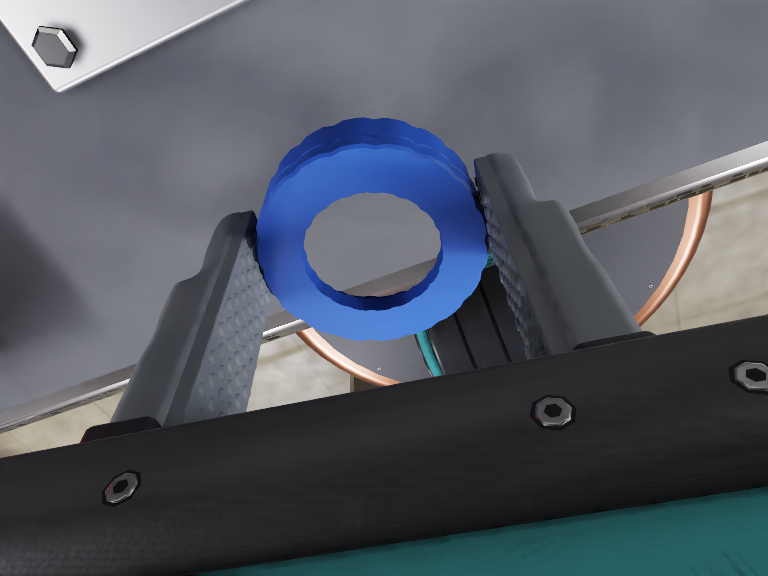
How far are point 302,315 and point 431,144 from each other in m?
0.057

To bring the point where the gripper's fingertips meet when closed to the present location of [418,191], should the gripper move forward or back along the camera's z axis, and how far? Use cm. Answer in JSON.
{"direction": "back", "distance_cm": 2.2}

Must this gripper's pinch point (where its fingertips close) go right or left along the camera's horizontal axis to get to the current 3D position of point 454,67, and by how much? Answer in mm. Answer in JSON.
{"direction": "right", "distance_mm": 26}

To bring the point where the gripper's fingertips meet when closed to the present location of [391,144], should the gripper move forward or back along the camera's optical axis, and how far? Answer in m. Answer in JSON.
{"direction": "back", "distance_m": 0.028}

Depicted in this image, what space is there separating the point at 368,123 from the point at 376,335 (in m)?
0.058

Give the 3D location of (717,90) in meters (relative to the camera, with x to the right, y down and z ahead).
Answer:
(0.106, -0.063, 0.175)

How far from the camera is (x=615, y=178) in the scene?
19.3 centimetres

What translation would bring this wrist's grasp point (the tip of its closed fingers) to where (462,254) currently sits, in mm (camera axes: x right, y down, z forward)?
(24, 11, -11)

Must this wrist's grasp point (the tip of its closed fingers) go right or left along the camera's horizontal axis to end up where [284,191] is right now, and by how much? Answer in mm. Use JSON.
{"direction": "left", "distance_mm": 19}

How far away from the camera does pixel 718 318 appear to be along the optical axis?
1.366 metres

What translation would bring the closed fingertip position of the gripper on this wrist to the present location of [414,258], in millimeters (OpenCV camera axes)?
(16, 9, 59)

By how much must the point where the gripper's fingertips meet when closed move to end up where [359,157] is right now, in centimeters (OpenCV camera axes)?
(-0.2, -1.0, -2.7)

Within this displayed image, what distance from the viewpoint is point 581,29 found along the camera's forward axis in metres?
0.163

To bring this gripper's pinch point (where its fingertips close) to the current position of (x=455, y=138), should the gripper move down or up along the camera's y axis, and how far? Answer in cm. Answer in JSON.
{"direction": "up", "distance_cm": 3.0}

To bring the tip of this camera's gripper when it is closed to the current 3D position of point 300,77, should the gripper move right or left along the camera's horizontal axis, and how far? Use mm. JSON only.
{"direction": "left", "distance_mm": 22}

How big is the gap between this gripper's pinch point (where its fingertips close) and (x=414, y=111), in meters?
0.047

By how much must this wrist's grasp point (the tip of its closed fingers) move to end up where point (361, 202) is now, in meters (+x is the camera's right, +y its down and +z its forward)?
(-0.004, -0.011, 0.044)

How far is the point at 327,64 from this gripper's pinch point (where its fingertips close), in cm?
5.2

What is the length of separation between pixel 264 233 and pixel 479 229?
2.09 inches

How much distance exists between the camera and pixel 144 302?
220 millimetres
